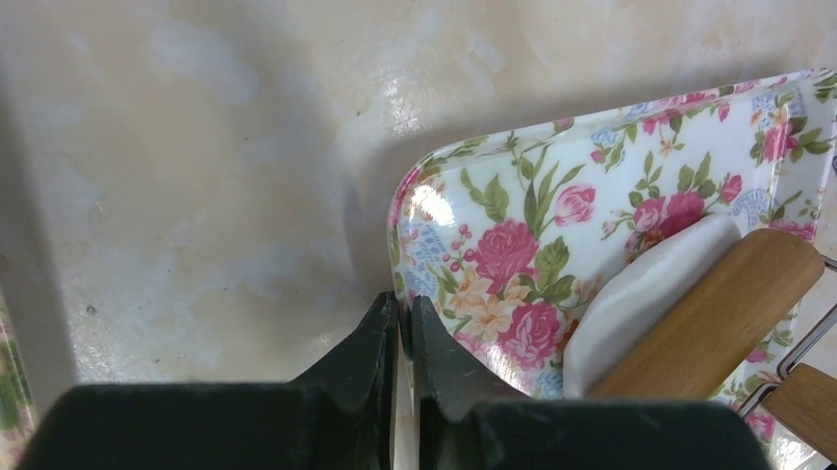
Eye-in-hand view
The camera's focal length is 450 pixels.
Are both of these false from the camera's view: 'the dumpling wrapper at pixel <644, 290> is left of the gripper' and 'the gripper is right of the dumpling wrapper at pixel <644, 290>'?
yes
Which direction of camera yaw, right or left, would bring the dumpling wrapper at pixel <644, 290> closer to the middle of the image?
right
